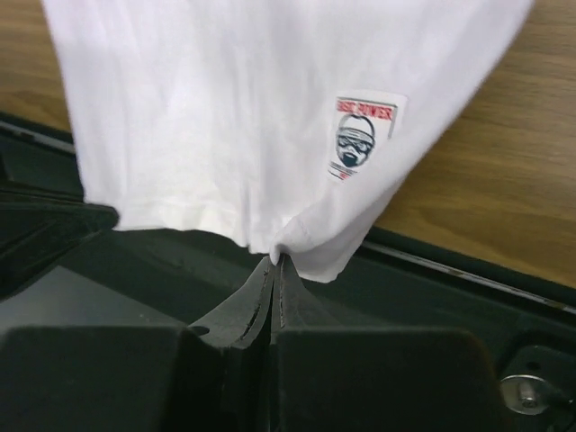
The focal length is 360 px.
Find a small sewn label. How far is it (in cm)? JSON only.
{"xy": [369, 116], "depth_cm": 16.3}
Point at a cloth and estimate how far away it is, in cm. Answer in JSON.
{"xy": [263, 123], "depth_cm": 18.7}
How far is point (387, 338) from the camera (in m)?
0.033
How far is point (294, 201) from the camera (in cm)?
20.2
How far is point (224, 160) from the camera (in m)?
0.208
